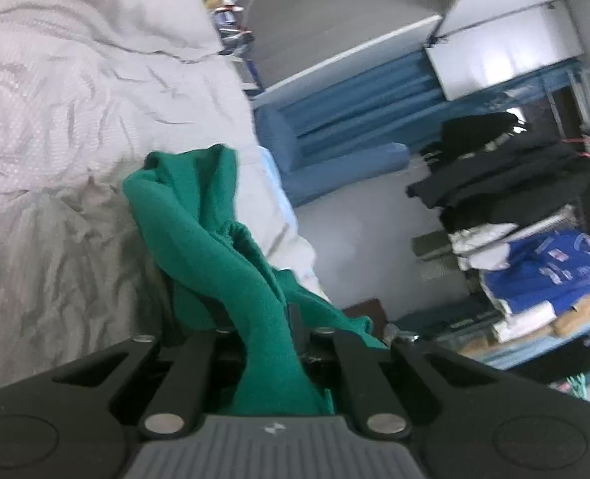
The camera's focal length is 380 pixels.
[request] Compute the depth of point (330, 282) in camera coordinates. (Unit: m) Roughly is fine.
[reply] Maybe 2.8 m.
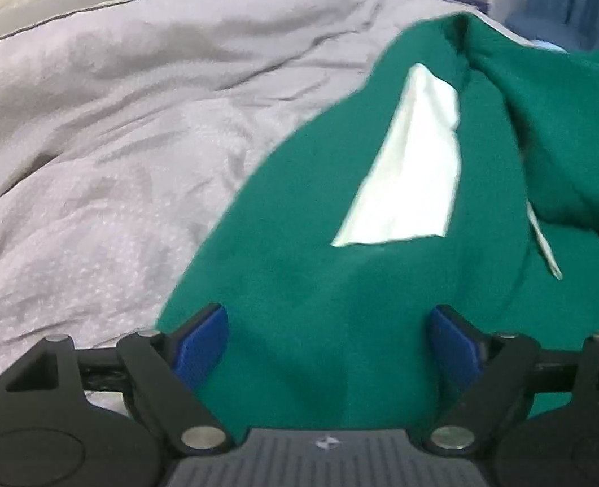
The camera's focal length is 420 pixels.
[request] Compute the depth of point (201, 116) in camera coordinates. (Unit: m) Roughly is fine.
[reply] Maybe 0.4 m.
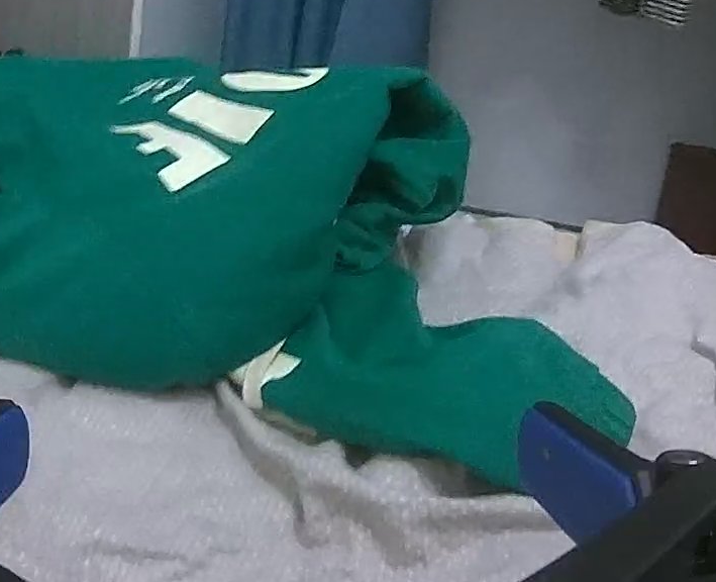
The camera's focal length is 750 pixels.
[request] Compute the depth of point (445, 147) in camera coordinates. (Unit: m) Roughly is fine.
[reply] Maybe 0.6 m.
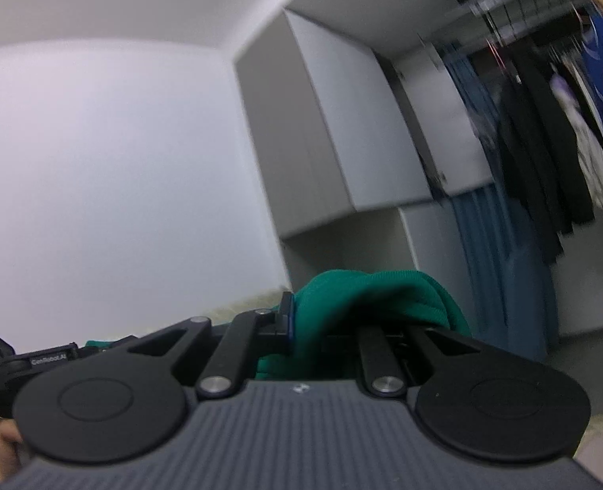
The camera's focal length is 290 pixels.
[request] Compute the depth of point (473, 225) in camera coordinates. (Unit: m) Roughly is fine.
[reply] Maybe 1.8 m.
